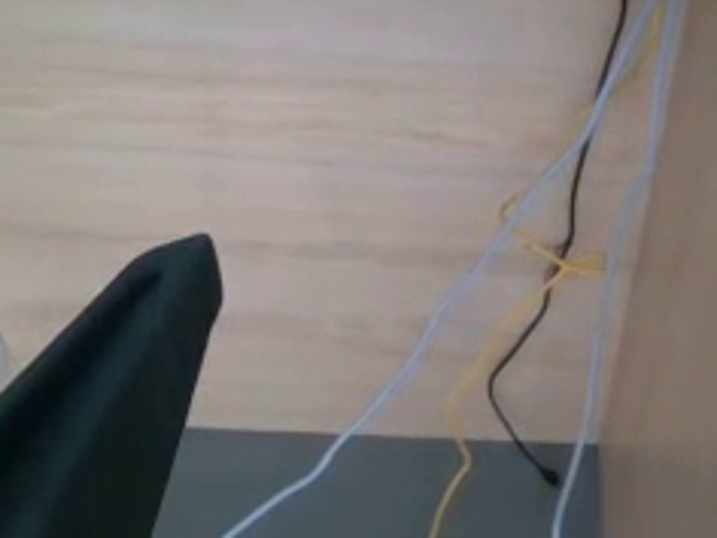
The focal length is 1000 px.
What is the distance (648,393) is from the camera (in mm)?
863

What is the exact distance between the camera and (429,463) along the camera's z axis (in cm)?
120.8

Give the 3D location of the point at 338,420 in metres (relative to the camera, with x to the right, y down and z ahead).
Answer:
(-0.018, 0.184, 1.243)

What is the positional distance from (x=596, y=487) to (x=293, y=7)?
64.1 cm

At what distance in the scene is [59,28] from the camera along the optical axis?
92.4cm

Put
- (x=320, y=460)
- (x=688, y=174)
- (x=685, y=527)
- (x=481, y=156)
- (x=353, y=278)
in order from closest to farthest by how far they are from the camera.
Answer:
(x=685, y=527) → (x=688, y=174) → (x=481, y=156) → (x=353, y=278) → (x=320, y=460)

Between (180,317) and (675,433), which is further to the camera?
(675,433)

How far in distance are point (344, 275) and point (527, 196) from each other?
21.8 cm

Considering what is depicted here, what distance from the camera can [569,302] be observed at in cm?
104.1

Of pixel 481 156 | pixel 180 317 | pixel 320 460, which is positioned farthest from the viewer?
pixel 320 460

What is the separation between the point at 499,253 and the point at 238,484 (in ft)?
1.431

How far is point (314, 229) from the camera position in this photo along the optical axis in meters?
1.036

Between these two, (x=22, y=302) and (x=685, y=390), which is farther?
(x=22, y=302)

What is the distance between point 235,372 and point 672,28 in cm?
64.9

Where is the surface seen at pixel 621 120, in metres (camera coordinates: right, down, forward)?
(0.231, -0.129, 0.879)

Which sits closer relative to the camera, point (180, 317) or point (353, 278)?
point (180, 317)

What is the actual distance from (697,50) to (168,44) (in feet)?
1.461

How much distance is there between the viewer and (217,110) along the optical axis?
0.956 m

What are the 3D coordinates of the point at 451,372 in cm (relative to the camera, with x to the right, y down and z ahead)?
(10.8, 11.9, 115.4)

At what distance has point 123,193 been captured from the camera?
1043 mm

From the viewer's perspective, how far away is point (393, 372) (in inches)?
46.05

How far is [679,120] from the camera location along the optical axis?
793 millimetres

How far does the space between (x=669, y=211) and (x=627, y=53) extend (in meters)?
0.135
